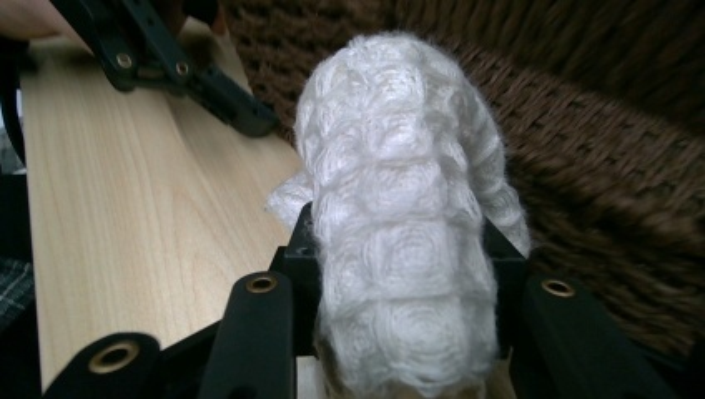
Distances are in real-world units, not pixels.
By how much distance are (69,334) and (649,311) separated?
0.202 meters

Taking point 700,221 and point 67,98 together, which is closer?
point 700,221

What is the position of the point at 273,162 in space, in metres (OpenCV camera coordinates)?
(-0.041, -0.019, 0.188)

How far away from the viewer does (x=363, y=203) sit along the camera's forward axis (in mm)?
67

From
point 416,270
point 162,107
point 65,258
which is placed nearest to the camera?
point 416,270

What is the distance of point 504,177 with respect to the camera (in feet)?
0.274

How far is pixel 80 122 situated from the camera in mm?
218

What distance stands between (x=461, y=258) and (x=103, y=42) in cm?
16.6

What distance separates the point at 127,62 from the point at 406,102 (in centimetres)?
13.8

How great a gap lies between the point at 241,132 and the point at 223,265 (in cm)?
6.9

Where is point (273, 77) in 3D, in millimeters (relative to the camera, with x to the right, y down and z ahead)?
(-33, -52, 154)

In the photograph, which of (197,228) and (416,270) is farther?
(197,228)

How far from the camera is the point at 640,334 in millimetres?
100

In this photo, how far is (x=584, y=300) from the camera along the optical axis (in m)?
0.064

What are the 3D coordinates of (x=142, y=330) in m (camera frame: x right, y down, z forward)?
(-0.085, 0.053, 0.146)

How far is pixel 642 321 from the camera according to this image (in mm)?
97

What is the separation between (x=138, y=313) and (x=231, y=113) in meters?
0.098

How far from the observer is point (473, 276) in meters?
0.062

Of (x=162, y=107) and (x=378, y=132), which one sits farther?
(x=162, y=107)

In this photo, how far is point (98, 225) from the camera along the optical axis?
175 mm

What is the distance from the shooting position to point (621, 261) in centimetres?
8.7

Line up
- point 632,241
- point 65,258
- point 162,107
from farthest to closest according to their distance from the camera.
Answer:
point 162,107, point 65,258, point 632,241
